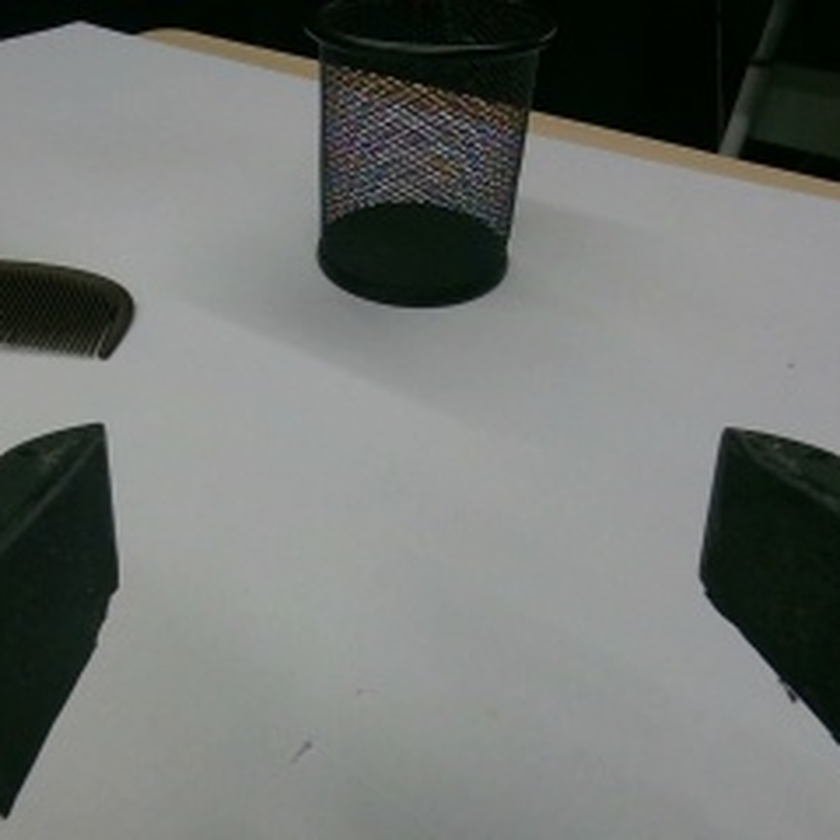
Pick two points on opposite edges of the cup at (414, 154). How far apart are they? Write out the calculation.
True span ≈ 7.6 cm
Edge pixels: (320, 154), (523, 154)
Apparent span = 523 − 320 = 203 px
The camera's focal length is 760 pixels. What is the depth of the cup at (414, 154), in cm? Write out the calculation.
Depth = focal length × true span / apparent span = 760 × 7.6 / 203 = 28.5 cm
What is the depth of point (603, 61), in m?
1.574
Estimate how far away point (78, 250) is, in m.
0.340
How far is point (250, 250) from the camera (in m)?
0.343
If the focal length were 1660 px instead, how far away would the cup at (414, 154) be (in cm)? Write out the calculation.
Depth = focal length × true span / apparent span = 1660 × 7.6 / 203 = 62.1 cm
